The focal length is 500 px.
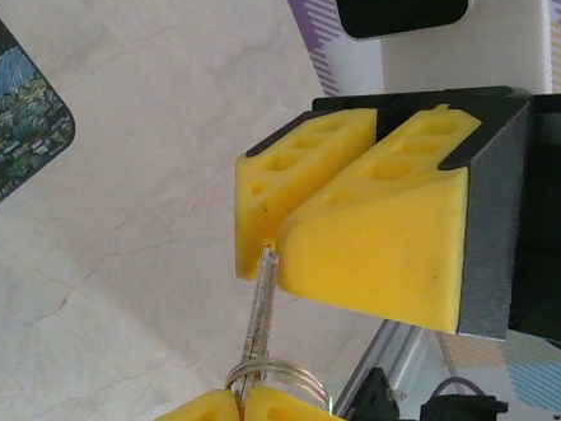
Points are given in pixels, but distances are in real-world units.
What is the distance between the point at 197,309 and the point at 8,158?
0.677 feet

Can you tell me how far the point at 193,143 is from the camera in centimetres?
42.0

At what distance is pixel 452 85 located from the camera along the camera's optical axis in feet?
0.540

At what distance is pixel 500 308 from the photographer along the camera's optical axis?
12.4 cm

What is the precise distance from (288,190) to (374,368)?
19.83 inches

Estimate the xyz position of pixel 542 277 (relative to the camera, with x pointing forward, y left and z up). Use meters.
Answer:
(0.141, -0.072, -0.019)

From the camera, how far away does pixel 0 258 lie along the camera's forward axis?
0.867ft

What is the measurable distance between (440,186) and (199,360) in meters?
0.308

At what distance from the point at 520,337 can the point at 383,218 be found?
715 mm

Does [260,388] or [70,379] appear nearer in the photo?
[260,388]

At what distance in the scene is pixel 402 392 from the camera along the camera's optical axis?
62.4cm

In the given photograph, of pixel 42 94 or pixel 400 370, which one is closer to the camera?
pixel 42 94

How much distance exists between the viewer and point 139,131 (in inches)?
14.63

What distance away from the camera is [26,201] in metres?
0.284

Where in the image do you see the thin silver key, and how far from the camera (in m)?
(260, 318), 0.097 m

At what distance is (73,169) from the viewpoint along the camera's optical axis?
1.038 ft

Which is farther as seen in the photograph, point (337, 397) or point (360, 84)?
point (360, 84)

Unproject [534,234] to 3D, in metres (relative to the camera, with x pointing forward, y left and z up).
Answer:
(0.144, -0.071, -0.007)
